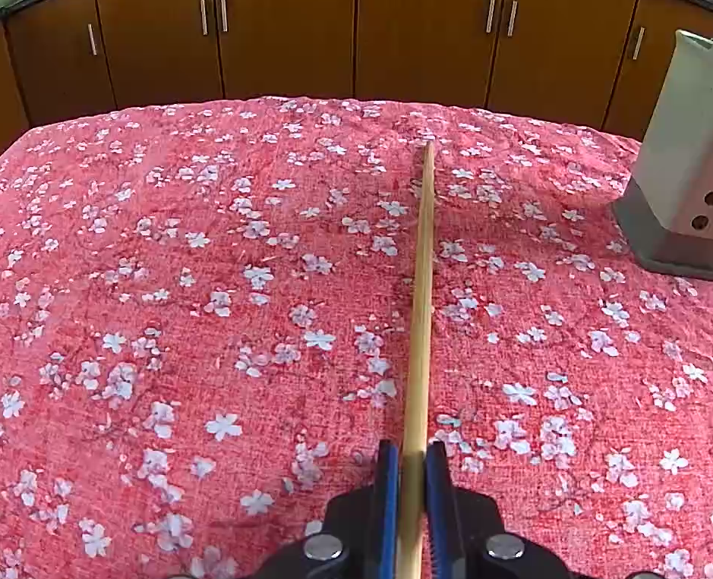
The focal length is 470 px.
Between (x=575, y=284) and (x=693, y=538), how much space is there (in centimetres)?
11.3

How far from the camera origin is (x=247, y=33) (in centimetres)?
113.3

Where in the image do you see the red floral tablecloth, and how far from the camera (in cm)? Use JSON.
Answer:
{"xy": [105, 344], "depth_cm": 15.9}

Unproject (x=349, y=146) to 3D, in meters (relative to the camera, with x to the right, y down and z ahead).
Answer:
(-0.005, -0.082, 0.259)

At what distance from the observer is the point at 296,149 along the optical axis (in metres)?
0.257

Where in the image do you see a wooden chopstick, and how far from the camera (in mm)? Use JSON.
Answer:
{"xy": [420, 335], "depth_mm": 152}

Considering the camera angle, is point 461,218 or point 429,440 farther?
point 461,218

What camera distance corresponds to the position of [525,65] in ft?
3.792

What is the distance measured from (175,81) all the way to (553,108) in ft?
3.677

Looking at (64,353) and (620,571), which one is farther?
(64,353)

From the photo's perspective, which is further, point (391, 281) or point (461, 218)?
point (461, 218)

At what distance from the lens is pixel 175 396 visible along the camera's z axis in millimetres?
143

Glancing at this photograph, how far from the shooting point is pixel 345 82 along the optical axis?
1.240m

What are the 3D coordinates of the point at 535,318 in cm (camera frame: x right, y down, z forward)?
(6.7, 1.0, 16.7)

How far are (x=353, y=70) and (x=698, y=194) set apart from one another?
121.1cm

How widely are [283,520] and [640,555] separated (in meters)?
0.104

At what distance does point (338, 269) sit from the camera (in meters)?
0.186

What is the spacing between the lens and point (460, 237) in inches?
7.89

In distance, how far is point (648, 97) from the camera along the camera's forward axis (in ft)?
3.770
